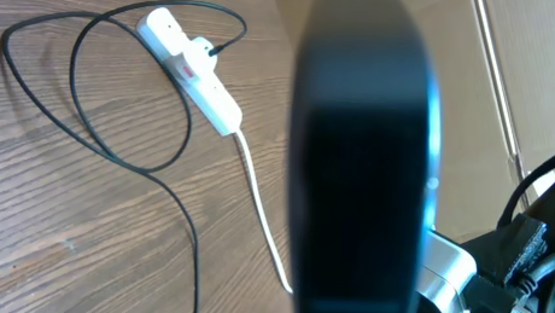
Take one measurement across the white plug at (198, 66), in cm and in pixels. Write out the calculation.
Real size ≈ 6.4 cm
Opposite edges: (179, 82), (212, 56)
Apparent size = √((212 - 179)² + (82 - 56)²) = 42 px
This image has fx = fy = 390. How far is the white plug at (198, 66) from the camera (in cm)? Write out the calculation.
Depth = focal length × real size / apparent size = 390 × 6.4 / 42 = 59.4 cm
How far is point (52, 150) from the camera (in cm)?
40.3
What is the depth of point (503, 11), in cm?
83.7
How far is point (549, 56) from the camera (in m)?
0.839
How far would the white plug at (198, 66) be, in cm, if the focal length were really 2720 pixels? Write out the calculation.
Depth = focal length × real size / apparent size = 2720 × 6.4 / 42 = 414.5 cm
